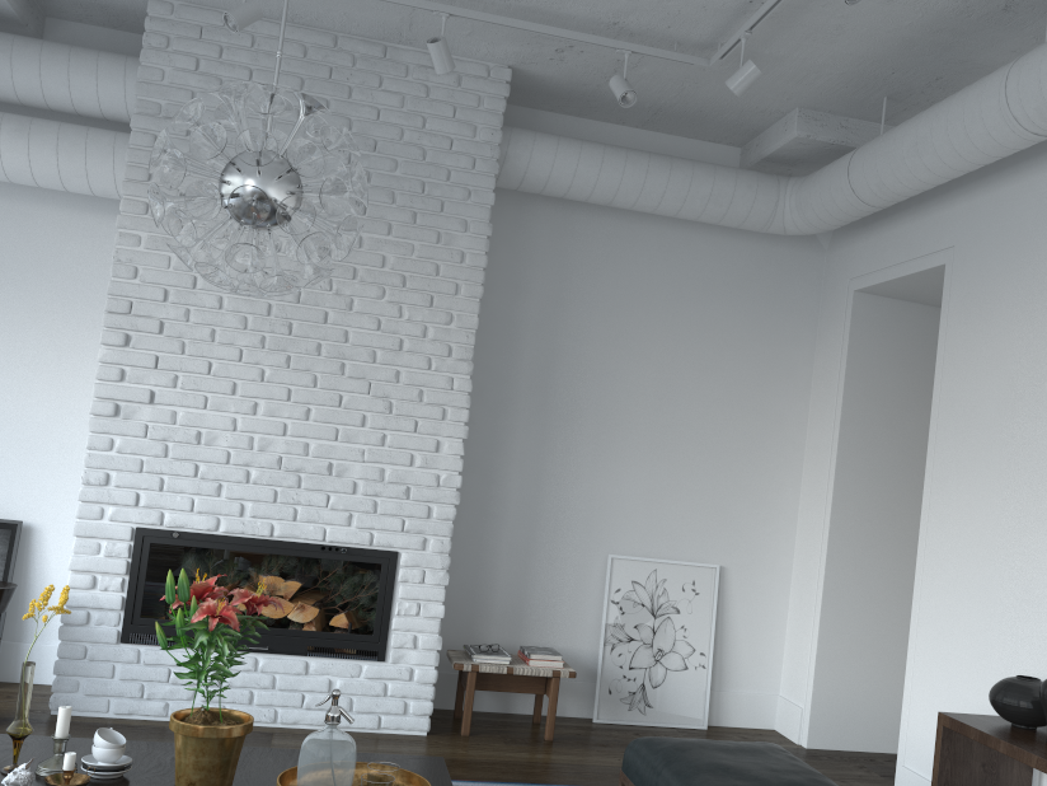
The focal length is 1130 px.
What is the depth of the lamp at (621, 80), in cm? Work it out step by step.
Opposite edges: (625, 52), (633, 105)
Physical size ≈ 23.2 cm
Apparent size = √((633 − 625)² + (105 − 52)²) = 54 px
Depth = focal length × physical size / apparent size = 1130 × 23.2 / 54 = 485.5 cm
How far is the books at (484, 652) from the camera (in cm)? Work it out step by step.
Opposite edges: (465, 652), (509, 654)
Physical size ≈ 22.0 cm
Apparent size = √((509 − 465)² + (654 − 652)²) = 44 px
Depth = focal length × physical size / apparent size = 1130 × 22.0 / 44 = 565.0 cm
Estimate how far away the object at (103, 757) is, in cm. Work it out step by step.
Opposite edges: (105, 727), (105, 780)
Physical size ≈ 13.7 cm
Apparent size = 780 − 727 = 53 px
Depth = focal length × physical size / apparent size = 1130 × 13.7 / 53 = 292.1 cm
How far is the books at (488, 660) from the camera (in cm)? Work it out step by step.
Opposite edges: (471, 659), (510, 661)
Physical size ≈ 19.3 cm
Apparent size = √((510 − 471)² + (661 − 659)²) = 39 px
Depth = focal length × physical size / apparent size = 1130 × 19.3 / 39 = 559.2 cm
